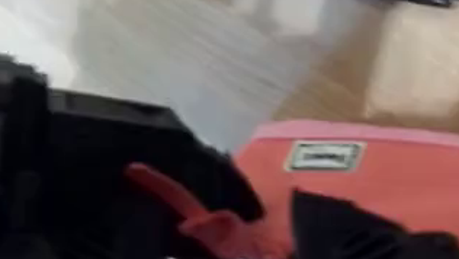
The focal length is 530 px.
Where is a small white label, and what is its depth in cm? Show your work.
Pixel: (330, 156)
Edges: (289, 156), (360, 156)
Apparent size = 360 − 289 = 71 px
Actual size ≈ 3.5 cm
Depth = focal length × actual size / apparent size = 530 × 3.5 / 71 = 26.1 cm
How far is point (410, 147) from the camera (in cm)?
24.3
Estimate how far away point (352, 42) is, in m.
0.274
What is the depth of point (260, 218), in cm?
24.1
